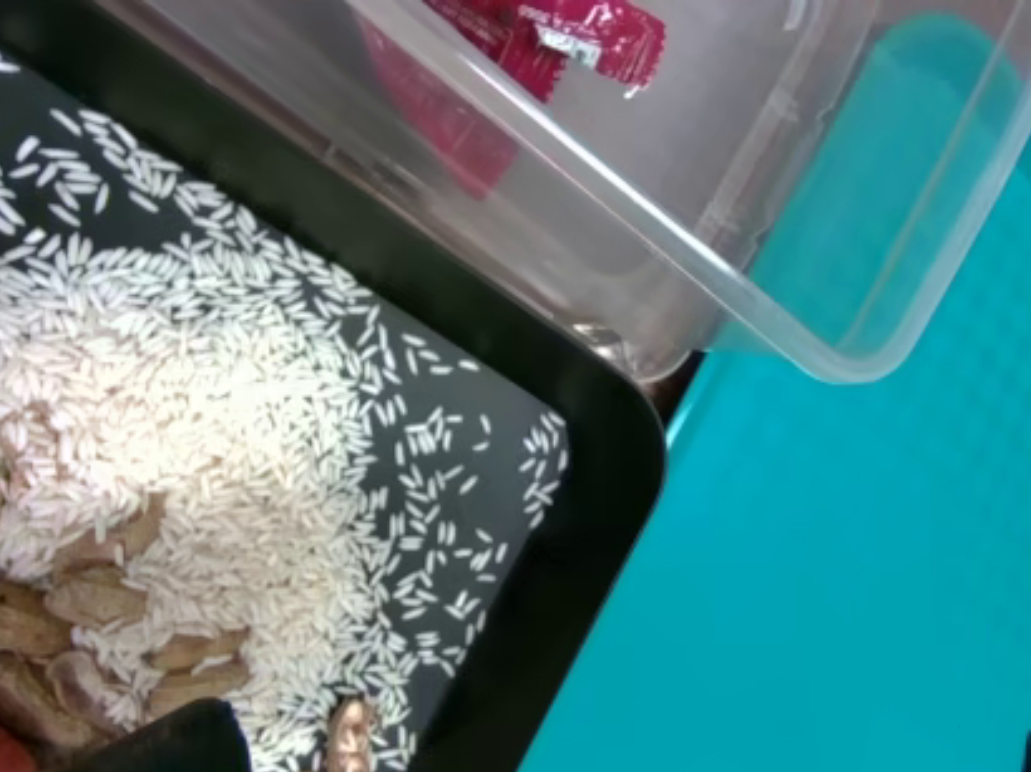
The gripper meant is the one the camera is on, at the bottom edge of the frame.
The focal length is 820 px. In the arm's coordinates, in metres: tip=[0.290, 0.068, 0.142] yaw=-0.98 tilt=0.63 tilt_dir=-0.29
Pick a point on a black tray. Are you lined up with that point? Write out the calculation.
Black tray: at (328, 199)
Where the gripper would land if lowered straight down: (370, 540)
Offset right in the picture ≈ -0.014 m
Offset up in the picture ≈ 0.085 m
Picture right, in the arm's axes = (cos(yaw), sin(yaw)) = (cos(-0.98), sin(-0.98)) = (0.557, -0.830)
Picture up, in the arm's axes = (-sin(yaw), cos(yaw)) = (0.830, 0.557)
Move = offset right · picture right + offset up · picture up = -0.014 · (0.557, -0.830) + 0.085 · (0.830, 0.557) = (0.063, 0.059) m
New position = tip + move = (0.290, 0.068) + (0.063, 0.059) = (0.353, 0.127) m
Distance to move = √(0.063² + 0.059²) = 0.086 m
Lined up (within 0.02 m)? 0.086 ≥ 0.02, so no
